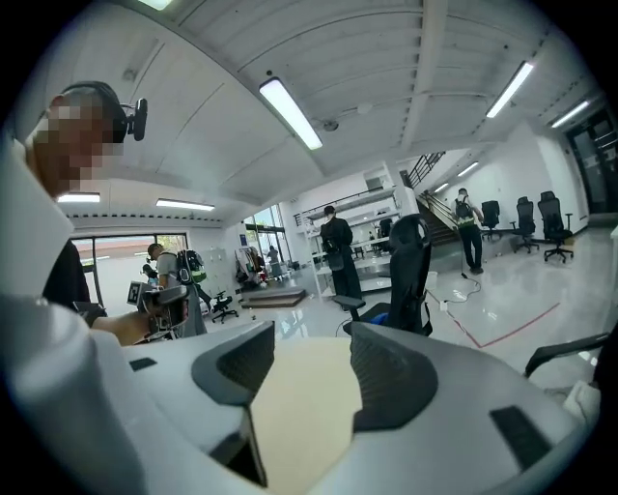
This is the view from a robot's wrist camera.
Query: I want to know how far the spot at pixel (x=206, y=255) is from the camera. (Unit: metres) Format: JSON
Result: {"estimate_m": 3.658}
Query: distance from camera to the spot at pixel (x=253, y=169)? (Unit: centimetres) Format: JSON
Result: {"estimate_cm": 250.7}
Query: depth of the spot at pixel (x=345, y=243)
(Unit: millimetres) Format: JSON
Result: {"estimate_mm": 2285}
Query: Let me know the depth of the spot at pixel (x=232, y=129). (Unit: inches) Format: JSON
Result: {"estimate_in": 57.5}
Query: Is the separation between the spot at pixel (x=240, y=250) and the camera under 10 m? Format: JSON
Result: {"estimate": true}
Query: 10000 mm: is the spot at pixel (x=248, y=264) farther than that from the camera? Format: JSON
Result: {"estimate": false}
